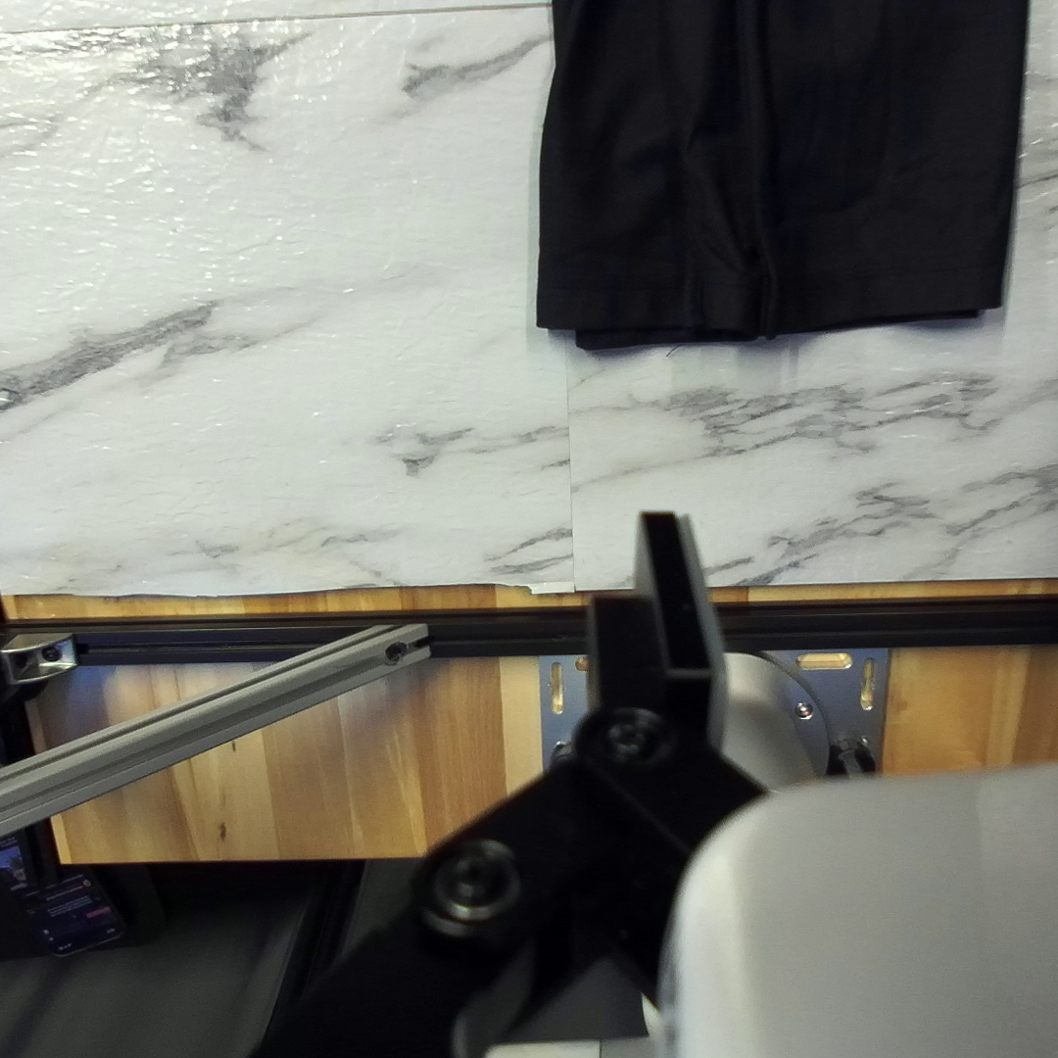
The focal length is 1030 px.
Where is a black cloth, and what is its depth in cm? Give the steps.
Pixel: (781, 133)
Edges: (540, 174), (1014, 174)
Size in the image = 1014 - 540 = 474 px
Actual size ~ 20.9 cm
Distance from the camera = focal length * actual size / size in the image = 1030 * 20.9 / 474 = 45.4 cm
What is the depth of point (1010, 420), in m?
0.50
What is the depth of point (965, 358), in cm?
49.4
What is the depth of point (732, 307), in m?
0.47
